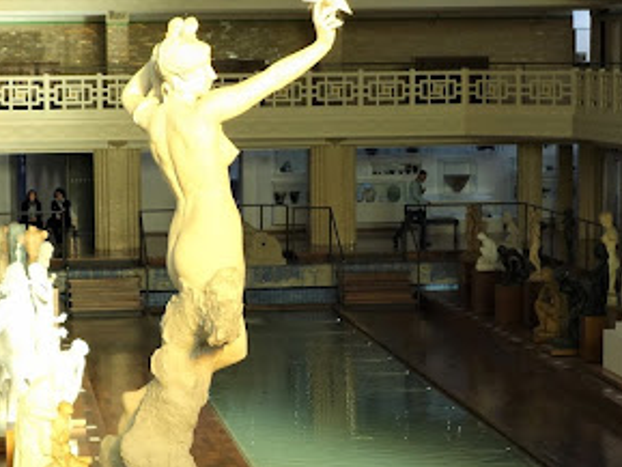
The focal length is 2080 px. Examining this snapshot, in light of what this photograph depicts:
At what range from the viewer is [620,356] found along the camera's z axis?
84.5ft

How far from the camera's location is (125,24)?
3927 centimetres

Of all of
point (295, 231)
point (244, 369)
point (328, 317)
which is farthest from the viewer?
point (295, 231)

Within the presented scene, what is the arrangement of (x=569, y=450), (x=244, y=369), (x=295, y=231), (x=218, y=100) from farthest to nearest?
(x=295, y=231) → (x=244, y=369) → (x=569, y=450) → (x=218, y=100)

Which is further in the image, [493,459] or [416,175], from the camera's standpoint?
[416,175]

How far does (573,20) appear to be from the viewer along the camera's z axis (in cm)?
4223

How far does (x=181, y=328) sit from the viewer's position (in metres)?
8.56

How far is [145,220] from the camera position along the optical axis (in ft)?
131

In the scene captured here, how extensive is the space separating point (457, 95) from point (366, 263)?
13.7 feet

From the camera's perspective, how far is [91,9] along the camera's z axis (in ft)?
121

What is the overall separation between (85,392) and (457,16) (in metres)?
18.4

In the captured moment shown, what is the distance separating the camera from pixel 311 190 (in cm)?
3745

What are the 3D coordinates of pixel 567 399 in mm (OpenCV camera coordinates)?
(3062, 1984, 24948)

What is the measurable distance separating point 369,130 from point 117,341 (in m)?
7.92

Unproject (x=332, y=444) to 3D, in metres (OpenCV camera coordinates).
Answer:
(0.24, 2.37, 23.32)

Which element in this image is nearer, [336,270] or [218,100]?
[218,100]

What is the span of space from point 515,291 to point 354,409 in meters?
6.44

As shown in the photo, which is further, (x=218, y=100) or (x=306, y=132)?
(x=306, y=132)

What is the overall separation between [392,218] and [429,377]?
616 inches

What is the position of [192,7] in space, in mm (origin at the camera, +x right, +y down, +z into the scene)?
(-2129, -4060, 37481)

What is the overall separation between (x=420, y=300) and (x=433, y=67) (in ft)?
27.2

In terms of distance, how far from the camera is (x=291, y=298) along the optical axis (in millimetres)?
34681

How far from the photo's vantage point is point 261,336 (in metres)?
31.4
